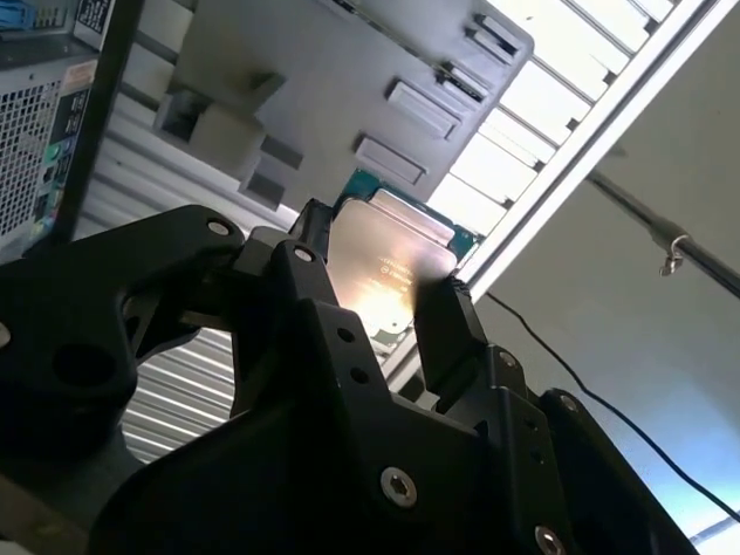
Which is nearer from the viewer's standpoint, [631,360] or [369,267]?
[369,267]

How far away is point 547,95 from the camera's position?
35.6 cm

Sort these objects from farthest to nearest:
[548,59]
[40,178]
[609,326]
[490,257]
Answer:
[609,326]
[490,257]
[548,59]
[40,178]

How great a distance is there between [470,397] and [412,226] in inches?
2.15

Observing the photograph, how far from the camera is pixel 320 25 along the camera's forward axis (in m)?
0.322

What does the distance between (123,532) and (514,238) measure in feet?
1.324

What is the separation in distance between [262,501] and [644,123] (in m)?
1.389

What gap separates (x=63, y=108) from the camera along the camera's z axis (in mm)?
306

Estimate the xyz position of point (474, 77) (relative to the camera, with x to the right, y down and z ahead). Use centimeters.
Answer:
(7.7, -14.7, 33.8)

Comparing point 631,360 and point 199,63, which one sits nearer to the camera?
point 199,63

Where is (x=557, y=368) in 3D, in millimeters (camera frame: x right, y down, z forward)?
(649, 314, 1595)

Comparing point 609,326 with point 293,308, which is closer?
point 293,308

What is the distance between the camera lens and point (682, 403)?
5.657 feet

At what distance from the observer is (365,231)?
0.458 ft

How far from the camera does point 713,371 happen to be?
1.642m

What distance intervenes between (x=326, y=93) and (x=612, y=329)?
1.473m

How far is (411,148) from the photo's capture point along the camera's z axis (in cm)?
36.7

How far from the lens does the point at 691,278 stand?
1.419m

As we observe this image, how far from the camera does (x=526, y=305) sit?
1.459 metres

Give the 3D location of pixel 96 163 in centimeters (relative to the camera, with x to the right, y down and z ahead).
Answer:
(-22.3, -9.3, 37.4)

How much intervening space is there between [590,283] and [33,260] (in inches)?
60.46

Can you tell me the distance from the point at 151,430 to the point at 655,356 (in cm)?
162.7

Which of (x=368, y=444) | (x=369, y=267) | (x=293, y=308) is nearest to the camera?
(x=368, y=444)
